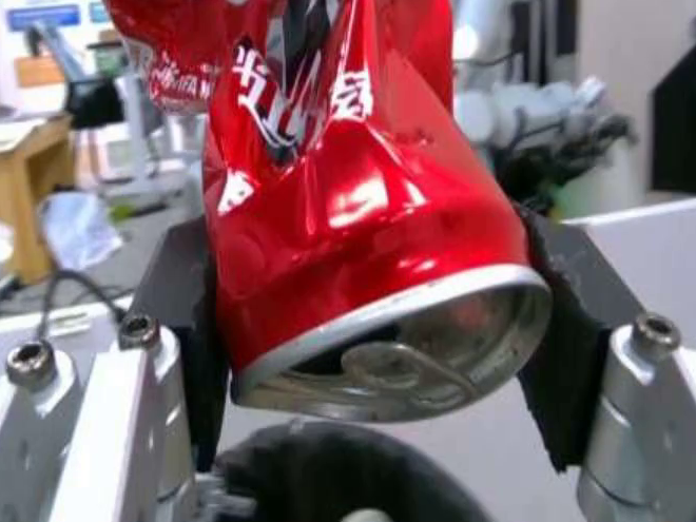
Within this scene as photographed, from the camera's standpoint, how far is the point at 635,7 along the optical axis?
1.762 meters

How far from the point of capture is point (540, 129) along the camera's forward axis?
4.082 ft

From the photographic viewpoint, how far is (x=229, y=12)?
0.116 m

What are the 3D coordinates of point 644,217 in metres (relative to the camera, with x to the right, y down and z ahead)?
(0.449, -0.050, 0.803)

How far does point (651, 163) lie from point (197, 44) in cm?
186.6

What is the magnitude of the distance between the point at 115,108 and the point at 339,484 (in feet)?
9.487

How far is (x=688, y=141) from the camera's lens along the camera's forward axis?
1.540 meters

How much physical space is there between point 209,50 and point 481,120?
1.112 meters

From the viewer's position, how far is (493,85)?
3.953 ft

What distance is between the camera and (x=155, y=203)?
2.605 meters

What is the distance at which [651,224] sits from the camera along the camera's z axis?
810mm

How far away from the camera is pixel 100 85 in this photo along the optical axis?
2.746m

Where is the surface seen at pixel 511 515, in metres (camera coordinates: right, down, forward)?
(0.266, 0.310, 0.871)
